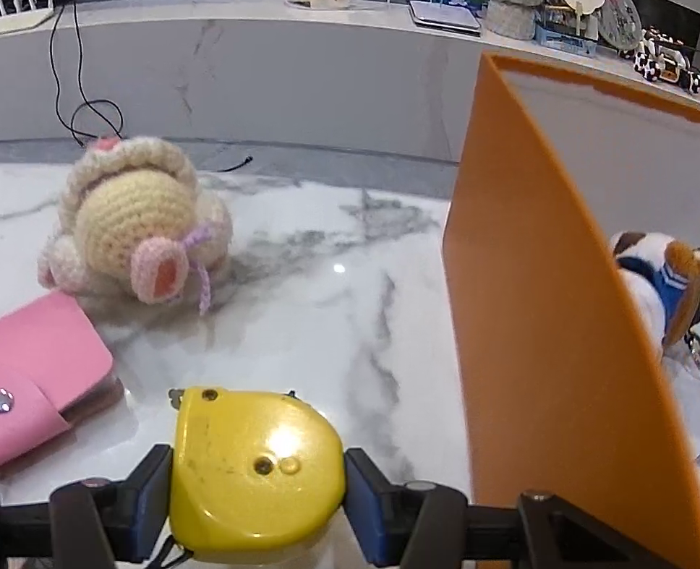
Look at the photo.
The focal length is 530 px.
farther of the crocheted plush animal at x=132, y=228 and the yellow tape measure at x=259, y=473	crocheted plush animal
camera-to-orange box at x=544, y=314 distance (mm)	158
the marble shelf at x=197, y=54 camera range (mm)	1068
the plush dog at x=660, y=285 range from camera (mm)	195
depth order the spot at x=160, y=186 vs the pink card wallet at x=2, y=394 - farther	spot at x=160, y=186
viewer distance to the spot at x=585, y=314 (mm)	131
